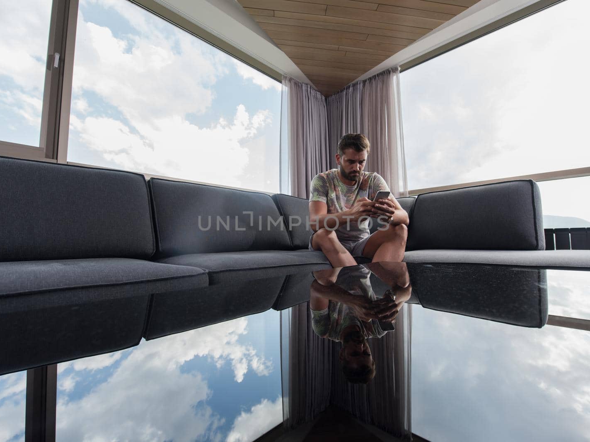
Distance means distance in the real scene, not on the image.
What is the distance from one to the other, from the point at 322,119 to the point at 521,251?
10.1ft

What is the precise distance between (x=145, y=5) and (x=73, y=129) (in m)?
1.27

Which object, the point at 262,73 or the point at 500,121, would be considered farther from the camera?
the point at 262,73

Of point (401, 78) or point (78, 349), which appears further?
point (401, 78)

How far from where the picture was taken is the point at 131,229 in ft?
4.16

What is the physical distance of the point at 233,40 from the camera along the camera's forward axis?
309cm

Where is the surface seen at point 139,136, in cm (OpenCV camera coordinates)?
(-133, -73, 253)

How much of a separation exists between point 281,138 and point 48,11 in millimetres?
2239

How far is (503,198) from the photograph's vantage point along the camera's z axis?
1600 mm

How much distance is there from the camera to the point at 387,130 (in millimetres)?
3417

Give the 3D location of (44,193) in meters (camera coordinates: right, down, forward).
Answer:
(-0.93, -0.10, 1.09)

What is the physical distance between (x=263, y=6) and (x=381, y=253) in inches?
92.3

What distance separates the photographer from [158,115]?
2.66 metres

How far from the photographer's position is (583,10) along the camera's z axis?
2.51 meters

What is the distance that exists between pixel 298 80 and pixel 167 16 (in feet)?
5.34

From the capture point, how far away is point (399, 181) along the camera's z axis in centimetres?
333

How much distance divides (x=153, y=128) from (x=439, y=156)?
114 inches

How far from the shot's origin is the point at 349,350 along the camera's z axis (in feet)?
0.75

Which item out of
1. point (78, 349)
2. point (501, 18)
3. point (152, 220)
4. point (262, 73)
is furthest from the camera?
point (262, 73)

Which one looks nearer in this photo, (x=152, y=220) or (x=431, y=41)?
(x=152, y=220)

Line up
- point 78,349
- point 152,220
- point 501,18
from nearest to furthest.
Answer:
point 78,349 < point 152,220 < point 501,18

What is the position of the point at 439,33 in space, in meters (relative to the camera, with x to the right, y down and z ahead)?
(1.45, -1.88, 2.98)

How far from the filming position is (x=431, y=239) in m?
1.84
